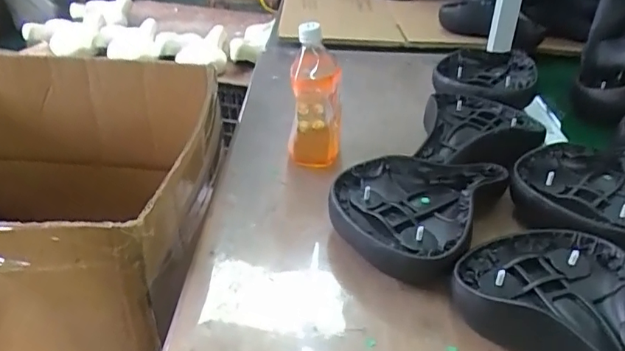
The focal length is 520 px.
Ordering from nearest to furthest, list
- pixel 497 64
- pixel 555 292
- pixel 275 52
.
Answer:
pixel 555 292, pixel 497 64, pixel 275 52

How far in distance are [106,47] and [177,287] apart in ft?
3.85

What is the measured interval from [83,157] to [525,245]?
0.82 metres

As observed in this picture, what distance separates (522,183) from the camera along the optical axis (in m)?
0.63

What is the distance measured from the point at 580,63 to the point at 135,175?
914 mm

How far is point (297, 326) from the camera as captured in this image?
1.707ft

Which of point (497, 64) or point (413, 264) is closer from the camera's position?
point (413, 264)

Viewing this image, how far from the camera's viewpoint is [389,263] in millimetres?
556

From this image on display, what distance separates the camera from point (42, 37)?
174.9cm

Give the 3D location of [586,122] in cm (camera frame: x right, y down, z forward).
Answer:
(43.9, -8.6, 82.6)

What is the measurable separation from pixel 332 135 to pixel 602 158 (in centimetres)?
35.7

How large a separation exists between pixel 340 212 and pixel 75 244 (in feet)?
0.97

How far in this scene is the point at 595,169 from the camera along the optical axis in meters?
0.68

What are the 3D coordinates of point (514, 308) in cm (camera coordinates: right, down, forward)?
(17.9, 11.8, 45.5)

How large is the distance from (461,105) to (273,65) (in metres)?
0.39

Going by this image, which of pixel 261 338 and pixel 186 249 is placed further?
pixel 186 249

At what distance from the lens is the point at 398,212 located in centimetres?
59.1

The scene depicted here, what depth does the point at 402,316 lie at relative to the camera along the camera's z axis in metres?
0.53

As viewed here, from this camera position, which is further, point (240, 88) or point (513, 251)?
point (240, 88)

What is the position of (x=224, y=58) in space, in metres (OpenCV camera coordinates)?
(-0.268, -0.356, 1.570)

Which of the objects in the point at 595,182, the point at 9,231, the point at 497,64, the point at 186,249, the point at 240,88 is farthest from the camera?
the point at 240,88

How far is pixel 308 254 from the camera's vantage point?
24.24 inches

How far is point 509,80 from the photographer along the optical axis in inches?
34.38
